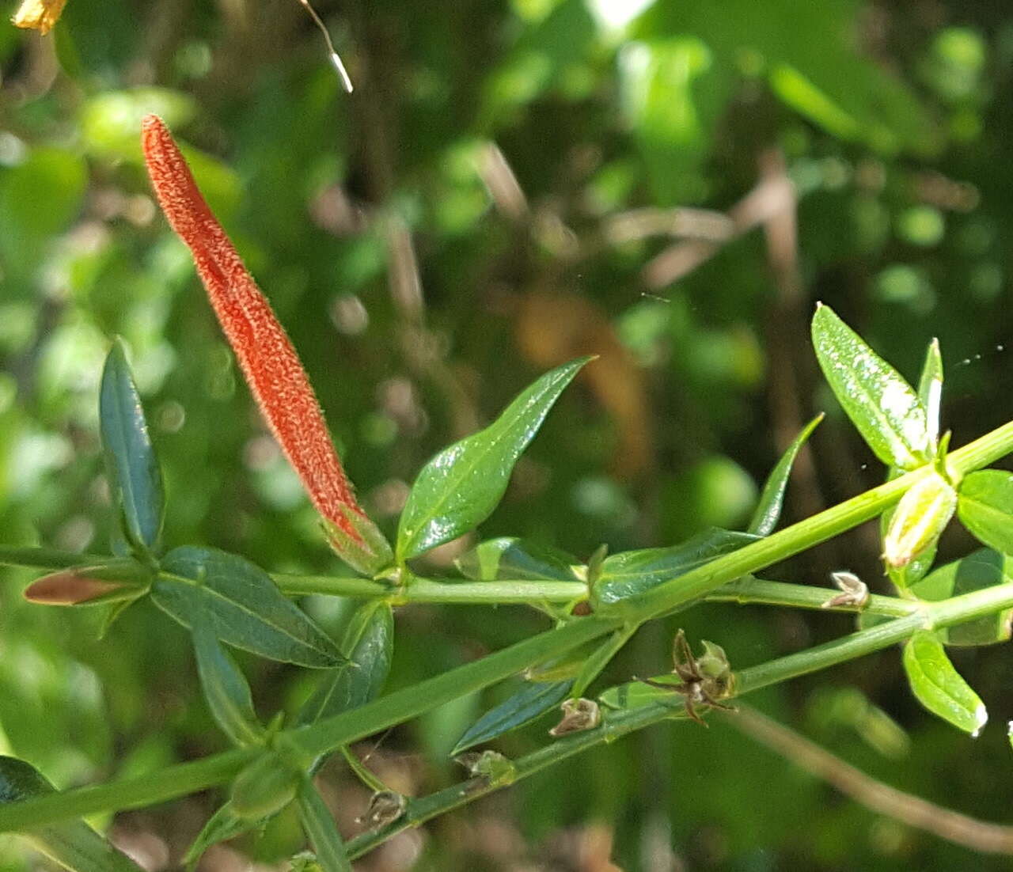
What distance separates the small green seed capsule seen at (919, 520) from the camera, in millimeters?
Approx. 139 millimetres.
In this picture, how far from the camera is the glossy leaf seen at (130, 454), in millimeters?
Approx. 150 millimetres.
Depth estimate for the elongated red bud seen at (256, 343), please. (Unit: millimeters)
Approx. 149 millimetres.
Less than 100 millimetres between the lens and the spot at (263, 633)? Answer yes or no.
No.
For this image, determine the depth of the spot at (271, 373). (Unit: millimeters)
Approx. 150 millimetres.
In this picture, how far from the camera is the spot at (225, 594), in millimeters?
Approx. 139 millimetres.
